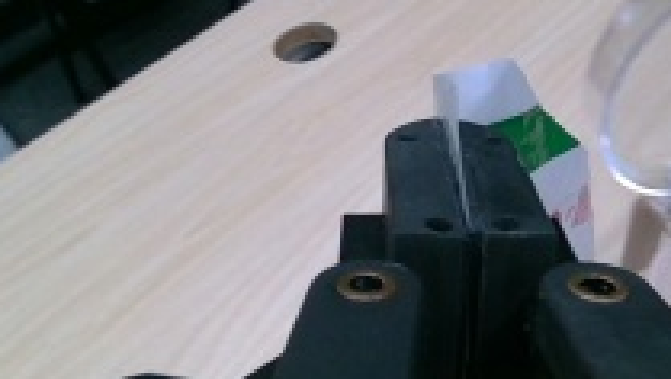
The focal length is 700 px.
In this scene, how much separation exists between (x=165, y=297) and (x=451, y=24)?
11.03 inches

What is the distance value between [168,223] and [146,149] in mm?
75

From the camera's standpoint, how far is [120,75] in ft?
5.227

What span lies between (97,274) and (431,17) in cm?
29.5

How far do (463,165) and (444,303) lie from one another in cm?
2.5

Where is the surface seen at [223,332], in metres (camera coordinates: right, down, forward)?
(-0.057, 0.074, 0.372)

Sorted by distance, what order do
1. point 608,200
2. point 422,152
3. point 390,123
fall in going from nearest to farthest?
1. point 422,152
2. point 608,200
3. point 390,123

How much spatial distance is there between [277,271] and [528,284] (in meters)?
0.315

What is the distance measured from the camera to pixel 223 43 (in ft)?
1.820

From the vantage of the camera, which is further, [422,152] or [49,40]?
[49,40]

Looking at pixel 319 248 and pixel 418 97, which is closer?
pixel 319 248

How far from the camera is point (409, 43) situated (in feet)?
1.657

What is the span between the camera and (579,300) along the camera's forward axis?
0.071 meters

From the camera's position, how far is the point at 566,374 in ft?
0.217

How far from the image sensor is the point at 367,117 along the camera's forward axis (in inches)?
18.14

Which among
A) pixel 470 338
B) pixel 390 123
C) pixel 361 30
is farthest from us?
pixel 361 30

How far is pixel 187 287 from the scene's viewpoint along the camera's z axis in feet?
1.304

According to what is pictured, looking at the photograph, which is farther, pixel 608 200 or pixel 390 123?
pixel 390 123

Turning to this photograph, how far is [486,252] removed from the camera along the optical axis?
81mm

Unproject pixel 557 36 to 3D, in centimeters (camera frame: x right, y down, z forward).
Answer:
(15.6, -10.7, 47.7)

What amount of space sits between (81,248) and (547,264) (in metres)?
0.396

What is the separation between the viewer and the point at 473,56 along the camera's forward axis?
0.481 metres

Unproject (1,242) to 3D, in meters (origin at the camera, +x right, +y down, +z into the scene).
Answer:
(-0.207, 0.033, 0.454)
